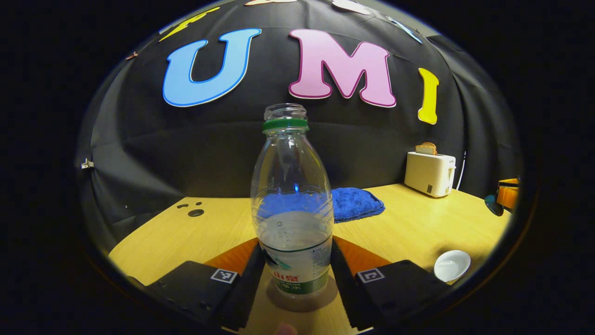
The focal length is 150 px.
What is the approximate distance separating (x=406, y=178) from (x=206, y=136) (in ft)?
2.488

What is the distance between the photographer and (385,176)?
1.712 feet

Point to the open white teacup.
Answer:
(452,265)

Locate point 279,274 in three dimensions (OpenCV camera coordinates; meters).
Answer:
(-0.018, 0.100, 0.098)

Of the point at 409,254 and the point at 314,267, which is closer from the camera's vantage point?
the point at 314,267

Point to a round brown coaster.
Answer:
(301, 303)

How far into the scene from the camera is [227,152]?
1.266 feet

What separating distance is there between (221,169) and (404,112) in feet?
2.154

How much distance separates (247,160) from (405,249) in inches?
18.07

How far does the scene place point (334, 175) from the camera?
1.556 ft

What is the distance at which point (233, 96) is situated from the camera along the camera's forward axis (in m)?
0.314

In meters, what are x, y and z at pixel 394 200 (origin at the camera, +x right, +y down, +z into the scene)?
(0.307, 0.111, 0.412)

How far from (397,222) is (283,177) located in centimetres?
34.7

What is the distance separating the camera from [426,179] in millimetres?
414

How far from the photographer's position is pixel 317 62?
0.304 metres

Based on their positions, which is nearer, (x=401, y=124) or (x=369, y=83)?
(x=369, y=83)

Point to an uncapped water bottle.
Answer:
[293,204]

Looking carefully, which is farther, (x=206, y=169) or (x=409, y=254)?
(x=206, y=169)

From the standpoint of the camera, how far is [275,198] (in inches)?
3.55

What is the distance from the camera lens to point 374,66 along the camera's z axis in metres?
0.321
